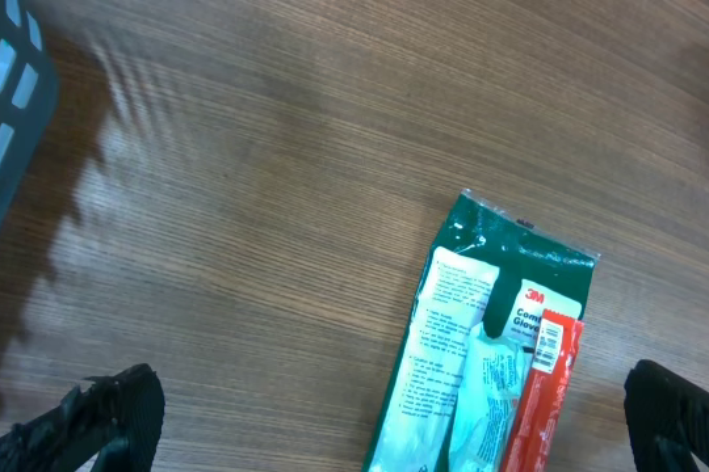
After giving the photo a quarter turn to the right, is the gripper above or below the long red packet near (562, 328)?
Above

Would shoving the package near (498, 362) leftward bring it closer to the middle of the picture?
Yes

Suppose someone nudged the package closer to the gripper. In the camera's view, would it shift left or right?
Left

